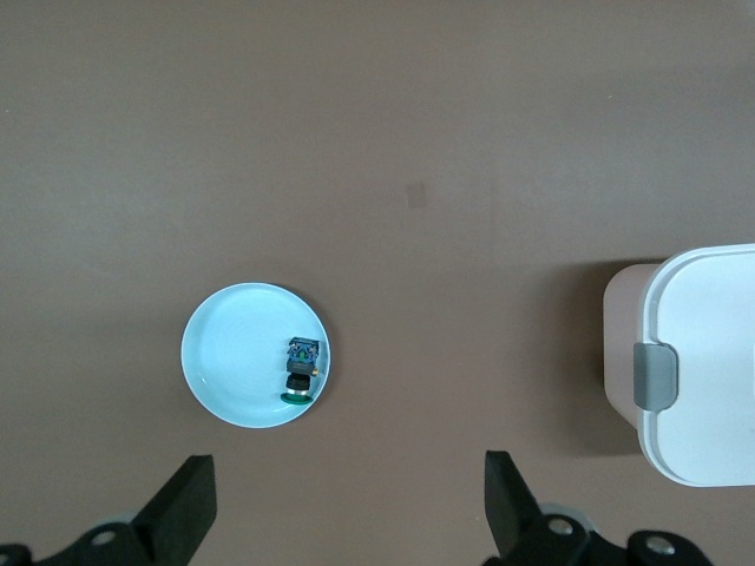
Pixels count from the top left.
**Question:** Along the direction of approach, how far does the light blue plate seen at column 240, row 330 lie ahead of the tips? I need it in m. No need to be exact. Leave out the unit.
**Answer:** 0.41

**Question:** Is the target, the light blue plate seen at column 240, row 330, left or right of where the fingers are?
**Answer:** left

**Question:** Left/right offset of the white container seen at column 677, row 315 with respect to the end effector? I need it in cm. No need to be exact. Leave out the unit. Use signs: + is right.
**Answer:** +29

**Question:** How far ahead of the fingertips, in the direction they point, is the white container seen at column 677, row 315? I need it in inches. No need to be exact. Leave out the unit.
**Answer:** 10

